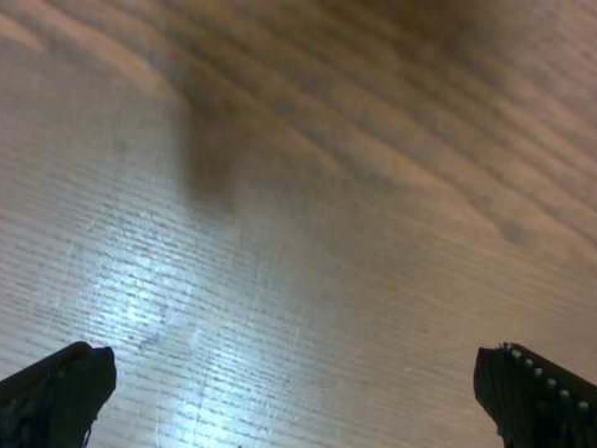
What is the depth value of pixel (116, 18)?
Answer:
Around 16 cm
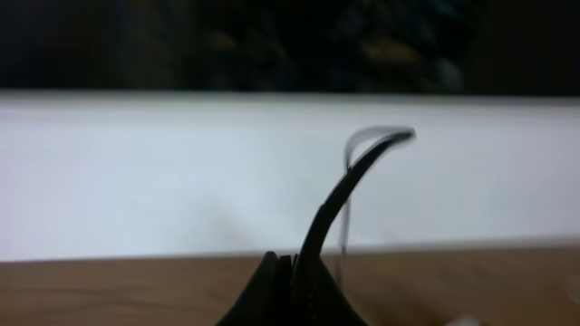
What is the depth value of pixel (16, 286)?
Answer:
Around 60 cm
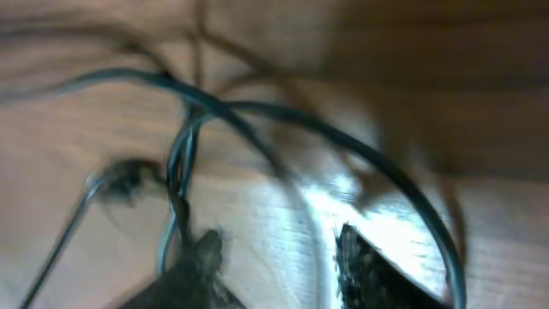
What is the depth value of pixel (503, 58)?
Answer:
Around 7 cm
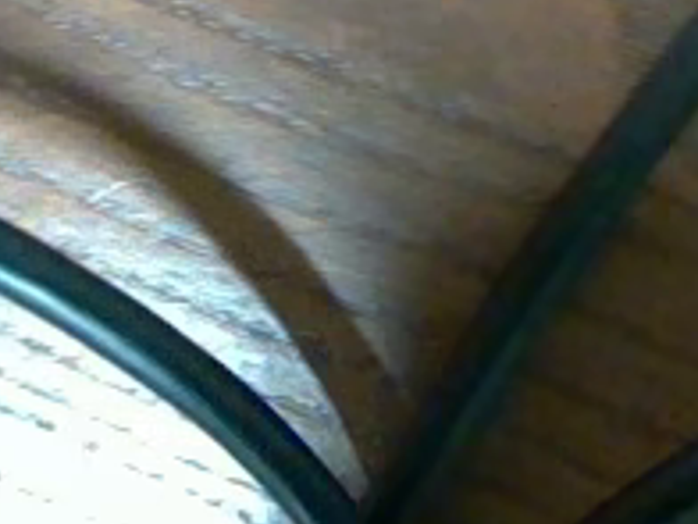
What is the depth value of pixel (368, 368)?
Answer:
Around 9 cm
